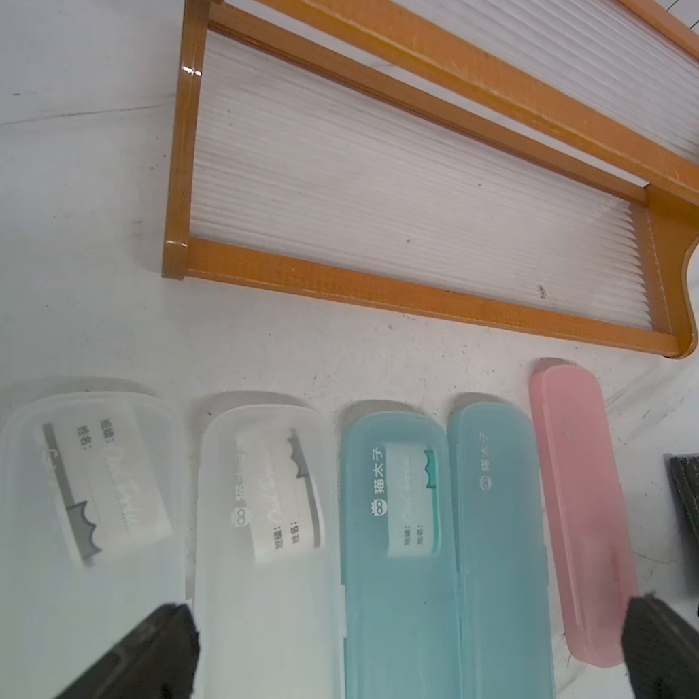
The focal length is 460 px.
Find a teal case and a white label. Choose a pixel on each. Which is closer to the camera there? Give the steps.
Teal case: pixel (507, 674), depth ≈ 30.1 cm
White label: pixel (104, 475), depth ≈ 22.6 cm
Depths: 22.6 < 30.1
Closer: white label
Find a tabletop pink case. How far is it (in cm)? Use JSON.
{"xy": [575, 450], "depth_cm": 39.4}
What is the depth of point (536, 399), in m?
0.388
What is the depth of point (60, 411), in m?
0.224
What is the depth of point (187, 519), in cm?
24.0
